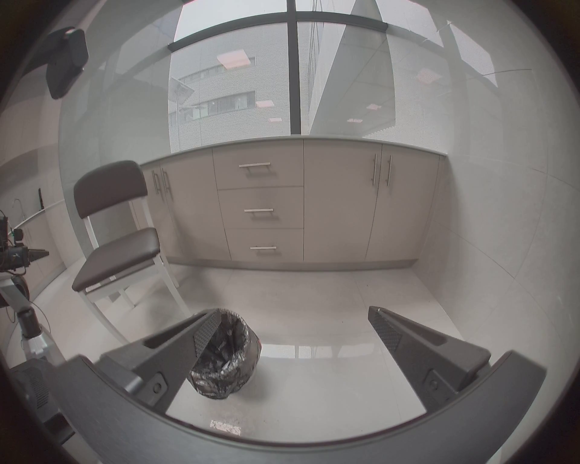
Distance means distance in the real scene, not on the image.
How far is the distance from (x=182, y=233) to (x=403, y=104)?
182.5 centimetres

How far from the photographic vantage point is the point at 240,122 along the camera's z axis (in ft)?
3.435

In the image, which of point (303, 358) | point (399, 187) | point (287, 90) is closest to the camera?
point (303, 358)

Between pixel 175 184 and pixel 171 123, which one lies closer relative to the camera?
pixel 175 184

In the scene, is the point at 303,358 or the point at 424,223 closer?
the point at 303,358

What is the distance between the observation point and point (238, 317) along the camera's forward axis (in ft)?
1.431

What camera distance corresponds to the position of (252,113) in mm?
1012

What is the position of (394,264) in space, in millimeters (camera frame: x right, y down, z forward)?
(734, 230, 969)

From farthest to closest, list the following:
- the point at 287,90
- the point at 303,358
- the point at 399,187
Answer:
the point at 287,90 > the point at 399,187 > the point at 303,358

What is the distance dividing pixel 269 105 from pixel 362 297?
1443 mm

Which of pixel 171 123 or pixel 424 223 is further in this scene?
pixel 171 123

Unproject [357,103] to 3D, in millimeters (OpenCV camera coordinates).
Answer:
(507, -969, 923)

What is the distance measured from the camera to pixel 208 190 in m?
0.765

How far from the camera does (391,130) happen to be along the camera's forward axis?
984mm

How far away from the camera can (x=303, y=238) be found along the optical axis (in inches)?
33.64

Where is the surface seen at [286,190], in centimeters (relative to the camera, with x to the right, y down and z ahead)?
(-1.9, -20.0, 74.5)

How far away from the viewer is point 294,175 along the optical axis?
0.712 meters

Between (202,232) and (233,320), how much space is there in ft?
2.074

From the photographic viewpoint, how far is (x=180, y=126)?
106.0 cm

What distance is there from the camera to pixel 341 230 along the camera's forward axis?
2.686 ft

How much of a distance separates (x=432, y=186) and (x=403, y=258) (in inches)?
18.66

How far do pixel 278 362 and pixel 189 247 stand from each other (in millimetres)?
865

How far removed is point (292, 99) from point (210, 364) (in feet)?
4.753
